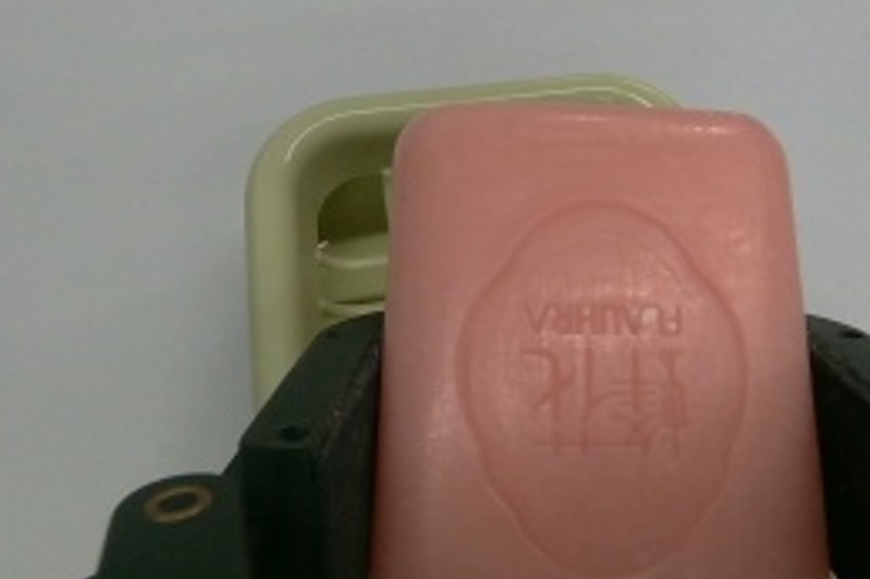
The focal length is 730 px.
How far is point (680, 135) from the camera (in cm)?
8.1
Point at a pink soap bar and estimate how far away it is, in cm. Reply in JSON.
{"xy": [600, 557], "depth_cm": 6.9}
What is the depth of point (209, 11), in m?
0.18
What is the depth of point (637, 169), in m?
0.08
